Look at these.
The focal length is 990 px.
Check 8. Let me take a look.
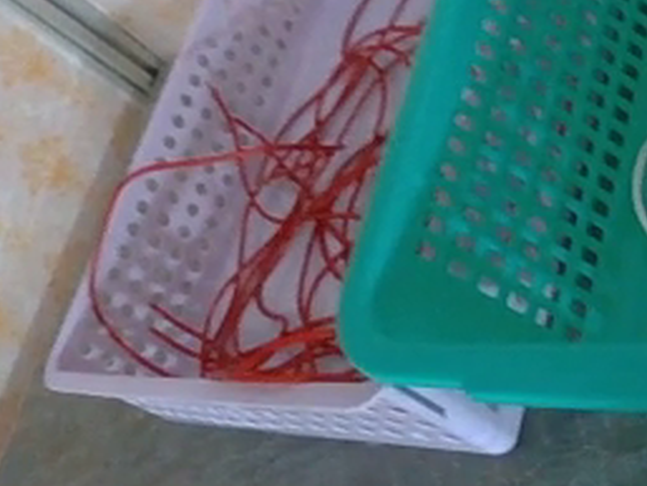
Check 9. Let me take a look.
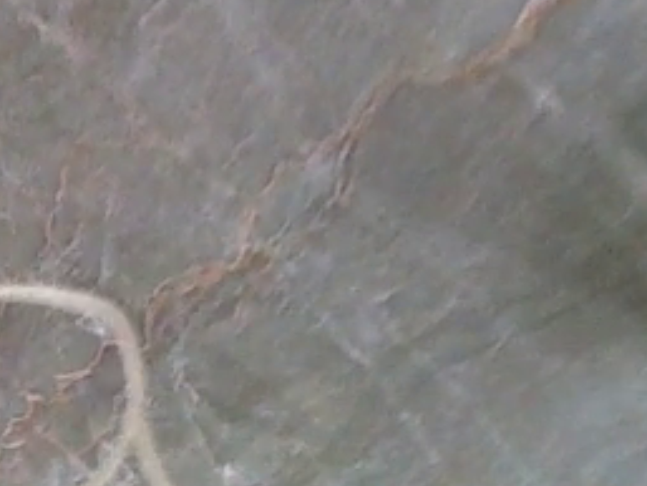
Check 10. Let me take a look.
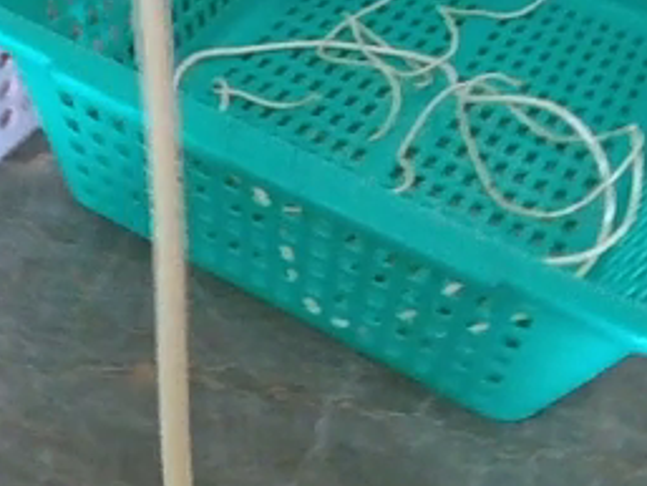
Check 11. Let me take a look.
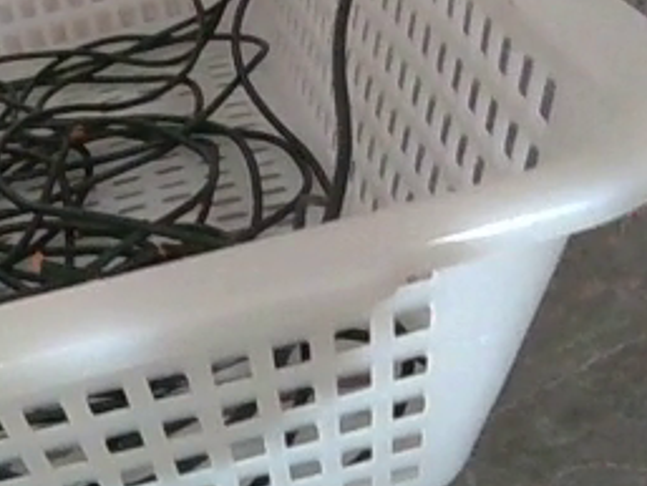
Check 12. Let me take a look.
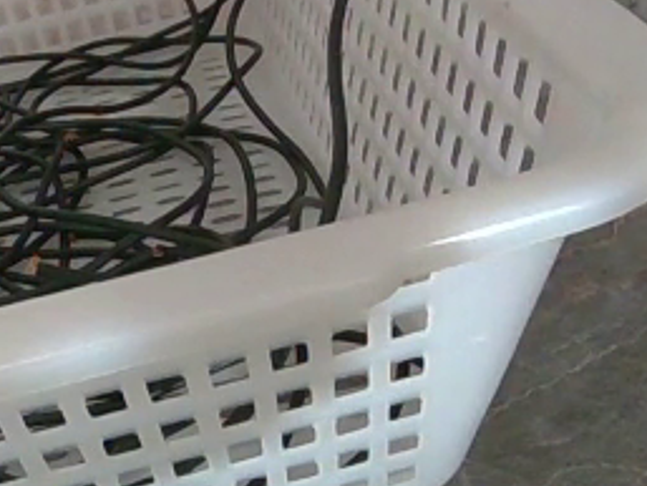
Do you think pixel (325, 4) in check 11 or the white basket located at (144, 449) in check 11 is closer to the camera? the white basket located at (144, 449) in check 11
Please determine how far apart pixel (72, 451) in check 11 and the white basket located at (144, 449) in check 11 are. 1.7 centimeters
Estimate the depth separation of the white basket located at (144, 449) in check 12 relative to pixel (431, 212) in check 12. 3.0 centimeters
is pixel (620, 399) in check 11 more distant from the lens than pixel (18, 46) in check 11 nope
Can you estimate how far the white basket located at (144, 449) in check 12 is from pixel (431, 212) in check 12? 6.8 centimeters
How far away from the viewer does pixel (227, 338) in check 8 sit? 54.1 centimeters
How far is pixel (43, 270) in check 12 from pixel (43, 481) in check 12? 13.4 centimeters
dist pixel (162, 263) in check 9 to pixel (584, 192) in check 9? 6.4 centimeters
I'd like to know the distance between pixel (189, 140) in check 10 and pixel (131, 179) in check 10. 7.5 centimeters
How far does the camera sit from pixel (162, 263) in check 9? 14.8 centimeters
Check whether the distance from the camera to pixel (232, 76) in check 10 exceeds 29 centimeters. yep
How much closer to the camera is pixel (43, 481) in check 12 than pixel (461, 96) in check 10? 26.2 centimeters
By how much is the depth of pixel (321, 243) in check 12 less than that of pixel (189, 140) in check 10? 13.0 centimeters
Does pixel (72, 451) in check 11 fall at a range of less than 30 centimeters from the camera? yep
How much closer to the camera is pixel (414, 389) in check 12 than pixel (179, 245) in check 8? 38.2 centimeters
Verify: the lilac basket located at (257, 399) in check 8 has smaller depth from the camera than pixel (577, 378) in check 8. nope
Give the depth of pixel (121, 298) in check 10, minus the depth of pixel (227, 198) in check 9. 21.8 centimeters
